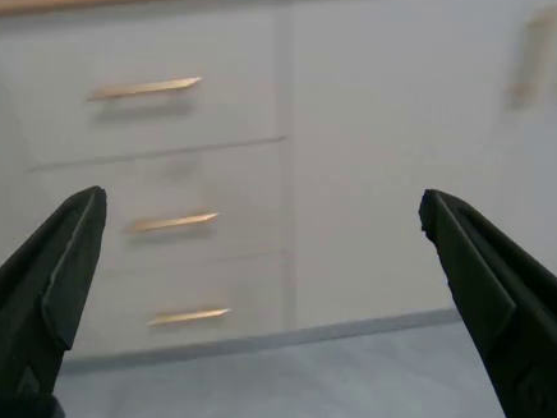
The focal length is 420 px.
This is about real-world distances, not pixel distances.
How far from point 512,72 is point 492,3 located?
11.8 centimetres

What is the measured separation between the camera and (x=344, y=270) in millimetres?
850

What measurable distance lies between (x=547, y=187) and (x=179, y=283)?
71.8cm

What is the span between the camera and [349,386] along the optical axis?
89.9 cm

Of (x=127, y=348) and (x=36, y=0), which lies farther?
(x=127, y=348)

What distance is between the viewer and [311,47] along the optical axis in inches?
23.82

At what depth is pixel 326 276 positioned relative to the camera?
852 mm

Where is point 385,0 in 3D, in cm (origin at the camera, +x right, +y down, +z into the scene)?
(14.5, -28.6, 58.7)

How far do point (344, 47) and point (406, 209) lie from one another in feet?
1.074

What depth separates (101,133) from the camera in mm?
610

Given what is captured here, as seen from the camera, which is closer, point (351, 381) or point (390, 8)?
point (390, 8)

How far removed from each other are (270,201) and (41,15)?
43.8cm

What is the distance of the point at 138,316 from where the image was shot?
819mm

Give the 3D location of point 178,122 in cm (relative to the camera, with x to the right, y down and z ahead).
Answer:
(-15.5, -13.3, 62.5)

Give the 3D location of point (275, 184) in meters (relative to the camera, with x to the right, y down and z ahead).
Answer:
(-0.008, -0.041, 0.714)

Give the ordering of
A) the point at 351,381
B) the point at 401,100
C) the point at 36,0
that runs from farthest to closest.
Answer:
1. the point at 351,381
2. the point at 401,100
3. the point at 36,0

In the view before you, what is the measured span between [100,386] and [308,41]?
85.5 centimetres

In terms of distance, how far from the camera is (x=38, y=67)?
1.789ft

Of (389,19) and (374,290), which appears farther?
(374,290)

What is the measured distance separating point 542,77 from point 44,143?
782 millimetres

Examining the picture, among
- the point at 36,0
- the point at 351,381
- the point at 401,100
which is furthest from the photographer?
the point at 351,381

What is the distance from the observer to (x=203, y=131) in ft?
2.099

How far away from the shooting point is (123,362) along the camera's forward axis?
959 millimetres
